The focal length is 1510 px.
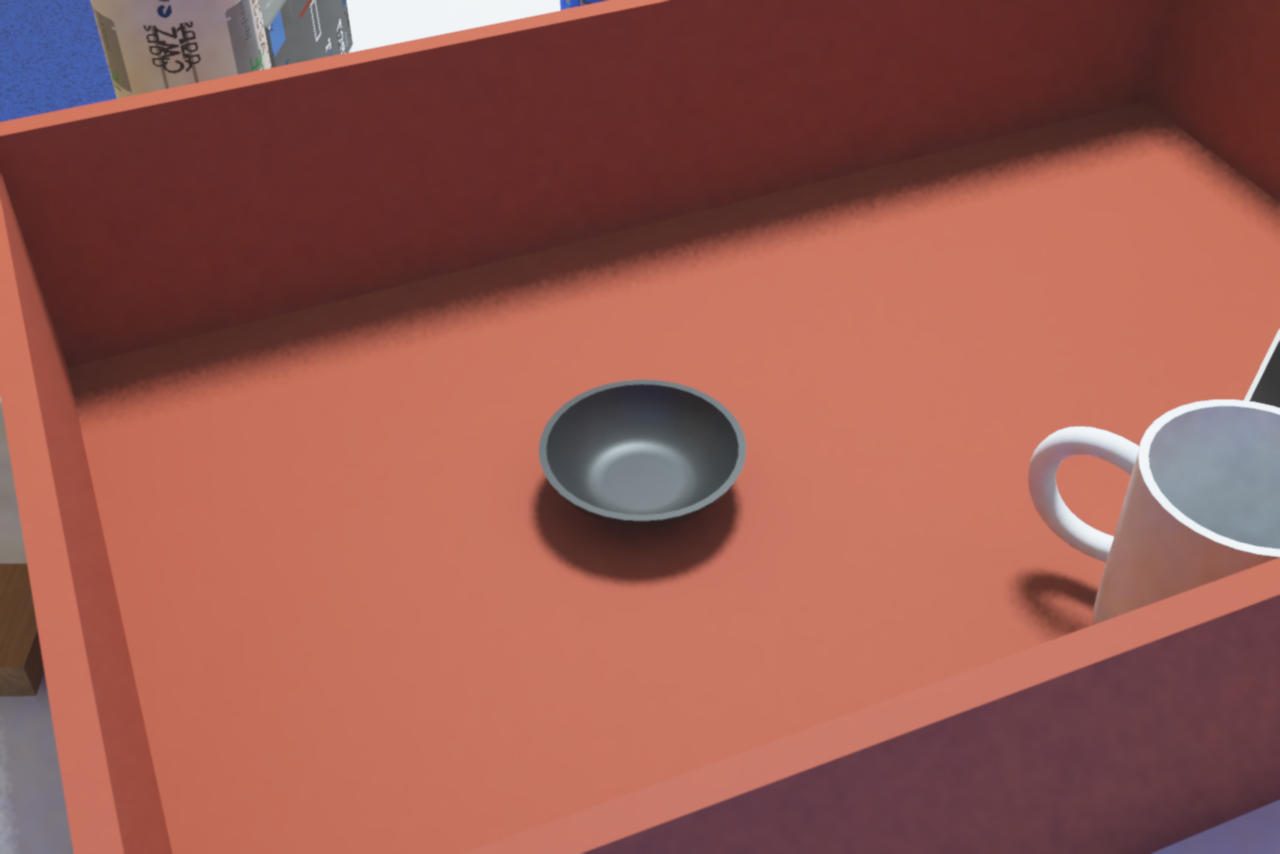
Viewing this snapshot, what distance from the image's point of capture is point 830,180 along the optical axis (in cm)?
77.6

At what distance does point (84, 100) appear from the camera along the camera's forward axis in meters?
2.550

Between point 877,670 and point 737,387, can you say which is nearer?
point 877,670

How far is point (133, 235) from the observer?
64.1cm

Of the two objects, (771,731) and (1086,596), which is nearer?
(771,731)

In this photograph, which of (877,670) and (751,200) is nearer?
(877,670)

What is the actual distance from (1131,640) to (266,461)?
365 millimetres

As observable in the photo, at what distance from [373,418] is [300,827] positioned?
7.92 inches

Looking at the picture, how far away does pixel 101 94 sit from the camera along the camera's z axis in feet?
8.413

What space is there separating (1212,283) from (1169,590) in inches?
10.16

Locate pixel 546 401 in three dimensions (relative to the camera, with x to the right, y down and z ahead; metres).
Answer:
(-0.040, -0.011, 0.649)

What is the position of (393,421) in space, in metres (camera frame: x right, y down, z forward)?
(-0.105, -0.002, 0.640)

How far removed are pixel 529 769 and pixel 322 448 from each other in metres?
0.187

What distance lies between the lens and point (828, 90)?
740mm

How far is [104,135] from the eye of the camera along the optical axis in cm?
60.9

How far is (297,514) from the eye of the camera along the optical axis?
0.599 m

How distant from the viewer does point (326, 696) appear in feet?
1.745

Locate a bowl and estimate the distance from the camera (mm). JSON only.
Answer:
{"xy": [642, 453], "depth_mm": 618}
